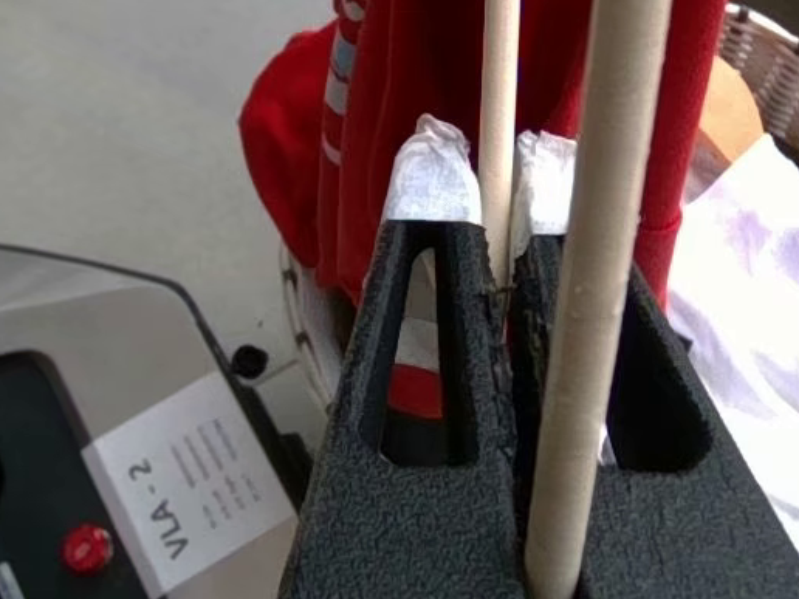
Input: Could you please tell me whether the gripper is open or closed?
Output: The gripper looks closed or nearly closed, with its two fingertips close together.
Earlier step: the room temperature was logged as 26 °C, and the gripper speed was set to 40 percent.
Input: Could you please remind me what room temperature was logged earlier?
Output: The room temperature logged earlier was 26 °C.
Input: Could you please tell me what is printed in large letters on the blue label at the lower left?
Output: The label is actually white, and its large print reads "VLA-2".
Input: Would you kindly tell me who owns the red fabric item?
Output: I'm sorry, but the photo can't show who owns the red fabric item.
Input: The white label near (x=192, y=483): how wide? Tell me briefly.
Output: Something like 9.6 cm.
